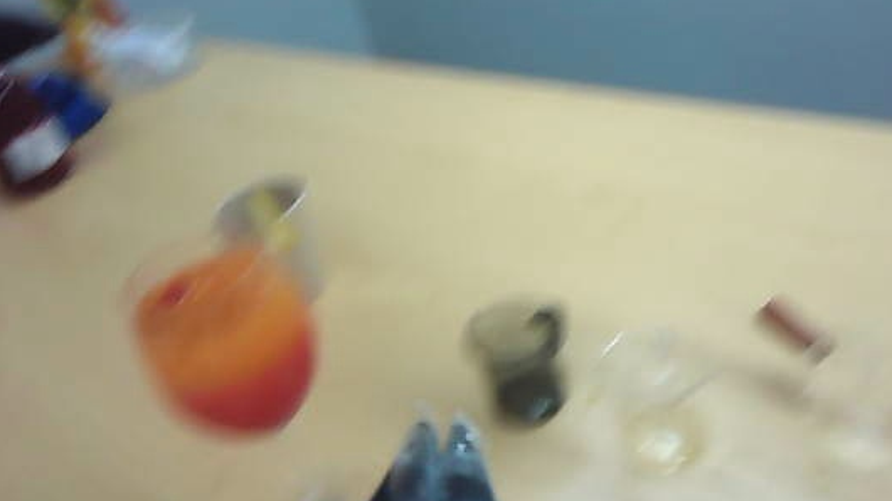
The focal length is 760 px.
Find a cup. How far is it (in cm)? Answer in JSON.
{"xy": [515, 337], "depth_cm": 50.8}
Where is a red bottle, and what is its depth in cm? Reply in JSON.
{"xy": [19, 138], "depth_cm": 88.7}
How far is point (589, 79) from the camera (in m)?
2.081
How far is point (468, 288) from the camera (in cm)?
62.7
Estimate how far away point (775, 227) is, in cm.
62.6
